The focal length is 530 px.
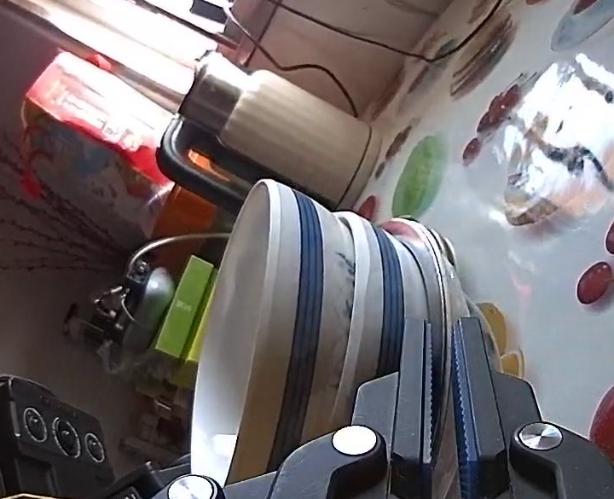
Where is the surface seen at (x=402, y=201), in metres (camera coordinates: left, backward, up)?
(-0.086, -0.462, 0.043)

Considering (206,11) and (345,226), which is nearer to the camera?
(345,226)

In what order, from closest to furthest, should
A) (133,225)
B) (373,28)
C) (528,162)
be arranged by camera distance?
(528,162) → (373,28) → (133,225)

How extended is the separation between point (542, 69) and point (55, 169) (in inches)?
33.20

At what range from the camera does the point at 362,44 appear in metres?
0.711

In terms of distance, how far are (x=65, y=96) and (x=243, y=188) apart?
0.433 meters

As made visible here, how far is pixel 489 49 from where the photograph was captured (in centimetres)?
42.4

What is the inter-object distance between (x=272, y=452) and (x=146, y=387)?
105.8 centimetres

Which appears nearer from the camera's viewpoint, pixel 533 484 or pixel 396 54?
pixel 533 484

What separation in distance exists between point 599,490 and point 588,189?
0.662 ft

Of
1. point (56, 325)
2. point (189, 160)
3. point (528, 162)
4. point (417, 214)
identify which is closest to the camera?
point (528, 162)

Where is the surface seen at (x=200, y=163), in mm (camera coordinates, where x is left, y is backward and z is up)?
(125, -593, 96)

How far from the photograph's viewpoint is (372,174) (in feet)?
1.970

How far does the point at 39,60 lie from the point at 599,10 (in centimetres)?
96.0

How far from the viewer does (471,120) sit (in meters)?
0.394

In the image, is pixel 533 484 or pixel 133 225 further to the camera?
pixel 133 225

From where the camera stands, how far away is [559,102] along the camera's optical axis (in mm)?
280

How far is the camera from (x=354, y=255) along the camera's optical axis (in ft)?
0.446

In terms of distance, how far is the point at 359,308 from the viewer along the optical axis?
127 millimetres

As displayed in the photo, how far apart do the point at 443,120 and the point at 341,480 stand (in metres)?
0.424

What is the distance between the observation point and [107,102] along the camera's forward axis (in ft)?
2.702

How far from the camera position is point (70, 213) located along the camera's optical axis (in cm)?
109.5

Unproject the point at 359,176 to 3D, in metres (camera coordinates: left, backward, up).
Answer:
(-0.061, -0.606, 0.084)
